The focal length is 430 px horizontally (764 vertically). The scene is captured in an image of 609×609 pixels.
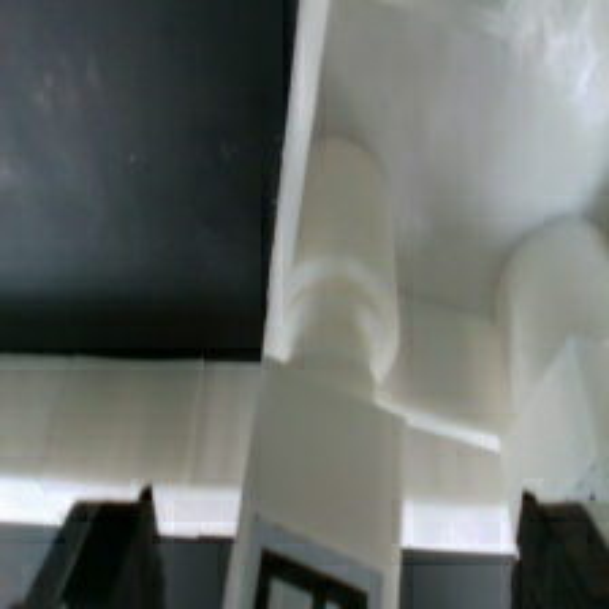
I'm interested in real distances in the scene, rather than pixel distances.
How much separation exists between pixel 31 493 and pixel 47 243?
0.161 ft

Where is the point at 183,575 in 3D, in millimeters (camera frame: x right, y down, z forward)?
(-74, 91, 253)

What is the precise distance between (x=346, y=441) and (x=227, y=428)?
0.074 metres

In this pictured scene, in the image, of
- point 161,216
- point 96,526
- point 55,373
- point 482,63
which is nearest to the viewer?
point 96,526

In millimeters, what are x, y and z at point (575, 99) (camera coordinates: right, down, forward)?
(65, -28, 106)

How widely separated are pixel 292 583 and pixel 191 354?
0.095m

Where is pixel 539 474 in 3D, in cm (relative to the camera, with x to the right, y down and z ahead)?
(5.5, 2.3, 10.3)

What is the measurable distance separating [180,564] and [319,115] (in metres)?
0.192

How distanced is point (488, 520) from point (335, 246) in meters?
0.083

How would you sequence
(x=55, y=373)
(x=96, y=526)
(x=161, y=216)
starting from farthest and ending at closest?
(x=55, y=373)
(x=161, y=216)
(x=96, y=526)

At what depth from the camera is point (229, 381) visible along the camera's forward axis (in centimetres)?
15.5

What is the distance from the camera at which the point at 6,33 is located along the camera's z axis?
0.108 metres

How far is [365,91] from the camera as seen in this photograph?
10.7cm

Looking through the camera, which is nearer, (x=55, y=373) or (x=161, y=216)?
(x=161, y=216)

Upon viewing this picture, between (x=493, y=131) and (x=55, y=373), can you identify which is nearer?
(x=493, y=131)

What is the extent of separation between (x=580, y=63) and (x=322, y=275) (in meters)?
0.068

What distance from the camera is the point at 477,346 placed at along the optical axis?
13.2cm

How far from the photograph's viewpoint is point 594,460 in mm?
90

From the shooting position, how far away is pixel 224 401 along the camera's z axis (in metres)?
0.152

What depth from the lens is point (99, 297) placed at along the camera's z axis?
0.490ft

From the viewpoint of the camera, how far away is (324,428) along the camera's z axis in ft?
0.275

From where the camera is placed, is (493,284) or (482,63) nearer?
(482,63)

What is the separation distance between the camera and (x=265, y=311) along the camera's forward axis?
148mm
